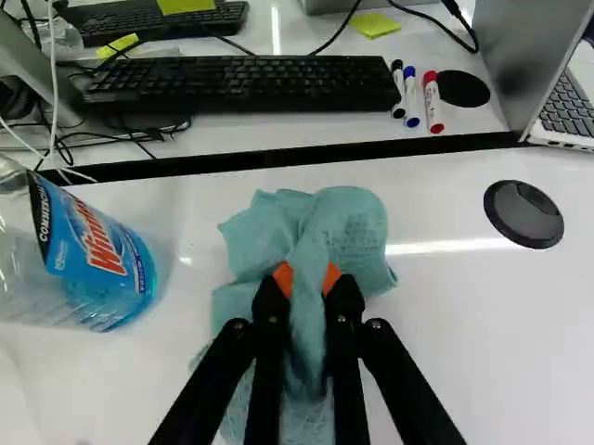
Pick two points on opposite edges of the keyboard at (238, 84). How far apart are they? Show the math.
Real size: about 42.3 cm
Endpoints: (89, 86), (392, 82)
Apparent size = sqrt((392 - 89)^2 + (86 - 82)^2) = 303 px
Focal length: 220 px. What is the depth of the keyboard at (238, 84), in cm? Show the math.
Depth = focal length * real size / apparent size = 220 * 42.3 / 303 = 30.7 cm
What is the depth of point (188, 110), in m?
0.304
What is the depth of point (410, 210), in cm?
25.8
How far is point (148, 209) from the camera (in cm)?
26.3
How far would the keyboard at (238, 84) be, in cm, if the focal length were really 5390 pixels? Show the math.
Depth = focal length * real size / apparent size = 5390 * 42.3 / 303 = 752.5 cm
